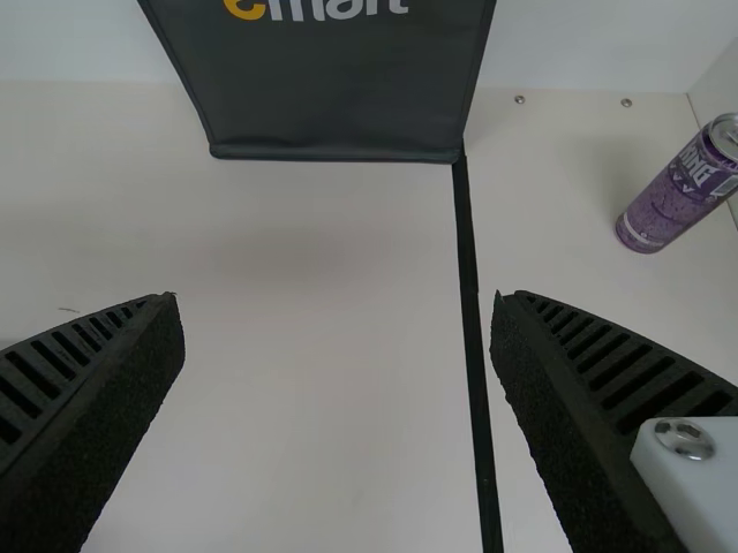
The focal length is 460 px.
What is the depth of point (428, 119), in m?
0.487
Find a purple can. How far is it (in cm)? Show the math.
Position in the image: (698, 181)
Endpoints: (669, 166), (713, 210)
Apparent span = √((713 - 669)² + (210 - 166)²) = 62 px
True span ≈ 5.8 cm
Distance = focal length × true span / apparent span = 460 × 5.8 / 62 = 43.0 cm
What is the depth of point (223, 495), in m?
0.389
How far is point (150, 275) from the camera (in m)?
0.472
